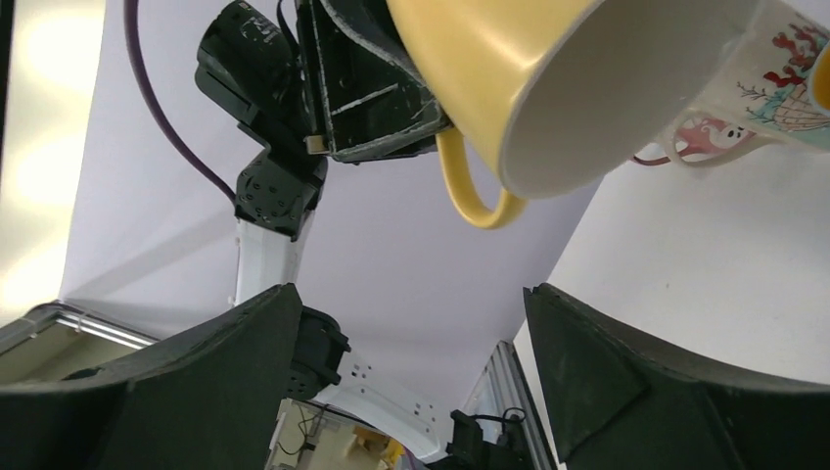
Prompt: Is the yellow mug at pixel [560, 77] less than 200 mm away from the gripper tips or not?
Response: Yes.

